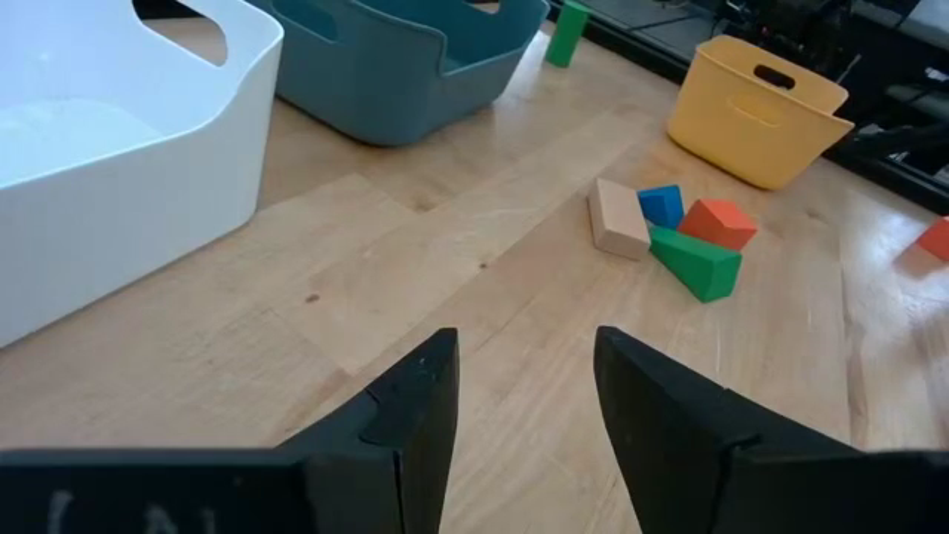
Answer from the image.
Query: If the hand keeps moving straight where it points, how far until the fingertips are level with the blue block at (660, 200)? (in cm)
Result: approximately 21.8 cm
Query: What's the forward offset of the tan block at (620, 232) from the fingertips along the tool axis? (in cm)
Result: approximately 16.8 cm
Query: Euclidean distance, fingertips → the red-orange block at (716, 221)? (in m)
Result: approximately 0.231 m
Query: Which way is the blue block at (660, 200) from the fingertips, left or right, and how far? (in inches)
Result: right by 4.3 in
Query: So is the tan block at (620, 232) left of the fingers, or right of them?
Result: right
